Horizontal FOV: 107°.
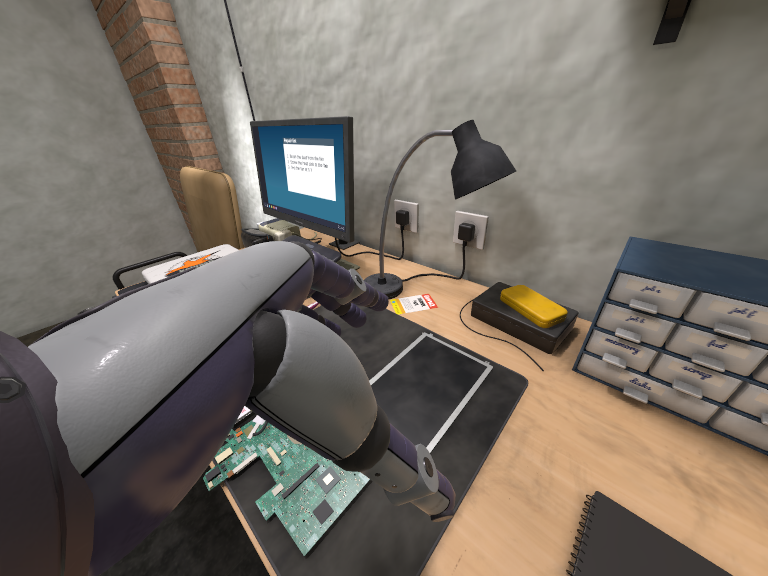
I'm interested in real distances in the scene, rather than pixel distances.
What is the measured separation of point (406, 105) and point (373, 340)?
562 mm

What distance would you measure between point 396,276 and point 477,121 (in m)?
0.388

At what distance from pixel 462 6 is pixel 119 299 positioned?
2.394 ft

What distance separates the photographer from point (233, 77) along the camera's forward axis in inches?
44.32

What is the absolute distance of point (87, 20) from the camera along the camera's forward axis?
4.920 ft

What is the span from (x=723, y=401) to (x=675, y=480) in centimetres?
12.3

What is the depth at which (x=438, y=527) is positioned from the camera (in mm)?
305

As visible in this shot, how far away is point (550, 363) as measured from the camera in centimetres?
49.6

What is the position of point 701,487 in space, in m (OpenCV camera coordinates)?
(0.368, 0.231, 0.328)

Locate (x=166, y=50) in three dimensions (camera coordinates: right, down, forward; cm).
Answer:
(-95.9, -104.7, 124.9)

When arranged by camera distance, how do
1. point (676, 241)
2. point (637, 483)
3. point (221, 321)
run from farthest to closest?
point (676, 241)
point (637, 483)
point (221, 321)

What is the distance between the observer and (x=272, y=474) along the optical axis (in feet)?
1.160

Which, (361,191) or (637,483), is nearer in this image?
(637,483)

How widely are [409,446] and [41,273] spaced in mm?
2556

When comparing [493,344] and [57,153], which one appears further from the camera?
[57,153]

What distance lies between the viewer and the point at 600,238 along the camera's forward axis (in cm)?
53.3

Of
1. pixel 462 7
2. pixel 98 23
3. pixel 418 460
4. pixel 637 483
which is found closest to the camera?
pixel 418 460

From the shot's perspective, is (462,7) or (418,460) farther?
(462,7)

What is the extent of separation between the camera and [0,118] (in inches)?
55.20

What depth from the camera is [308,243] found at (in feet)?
2.717

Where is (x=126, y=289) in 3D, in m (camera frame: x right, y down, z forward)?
(-0.717, 0.004, 0.789)

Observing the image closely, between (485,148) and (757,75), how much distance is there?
1.054ft

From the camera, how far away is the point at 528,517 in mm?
312
